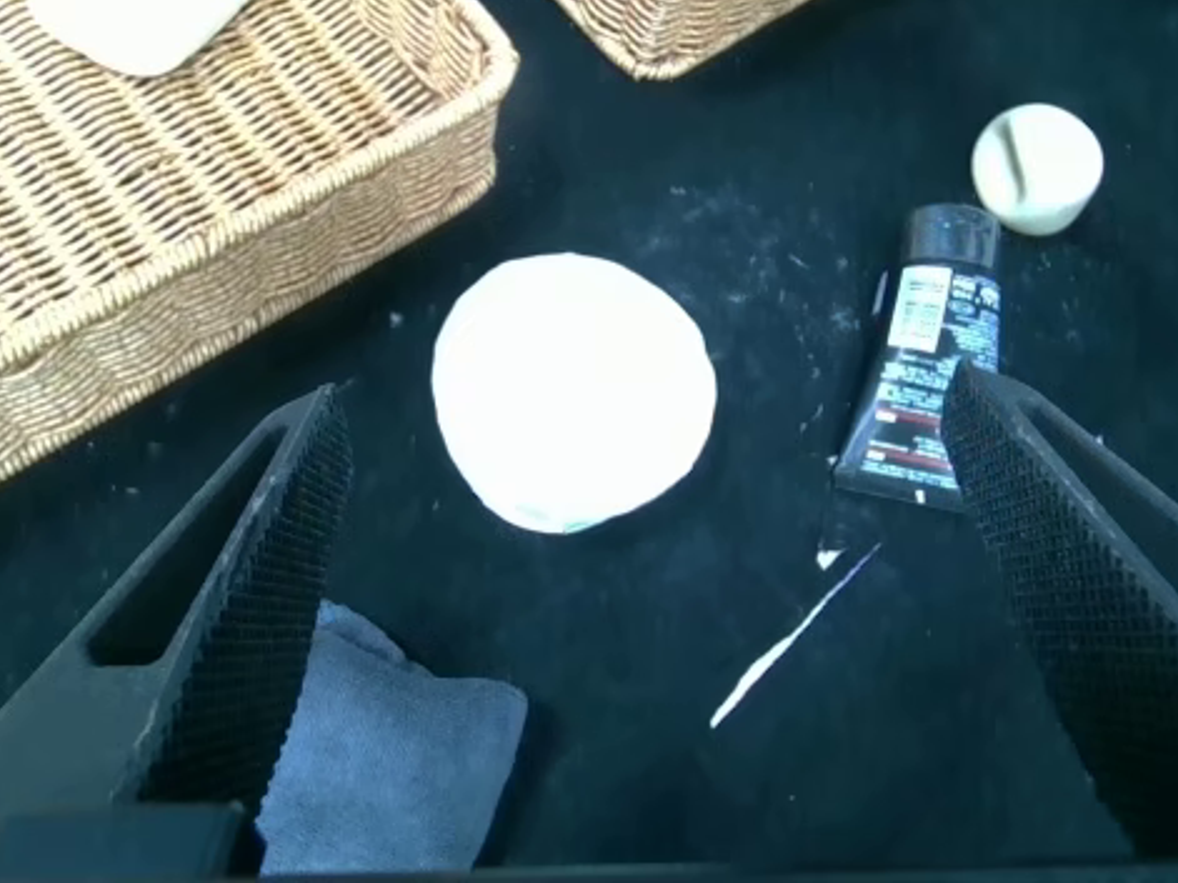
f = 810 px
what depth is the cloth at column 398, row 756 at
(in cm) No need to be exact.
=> The estimated depth of the cloth at column 398, row 756 from the camera is 23 centimetres.
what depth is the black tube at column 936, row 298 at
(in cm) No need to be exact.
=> The estimated depth of the black tube at column 936, row 298 from the camera is 34 centimetres.
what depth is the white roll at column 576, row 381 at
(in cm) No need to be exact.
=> The estimated depth of the white roll at column 576, row 381 from the camera is 29 centimetres.
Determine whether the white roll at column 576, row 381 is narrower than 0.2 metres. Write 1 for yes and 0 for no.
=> 1
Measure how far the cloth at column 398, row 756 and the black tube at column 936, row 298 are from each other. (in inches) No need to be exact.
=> From the cloth at column 398, row 756 to the black tube at column 936, row 298 it is 11 inches.
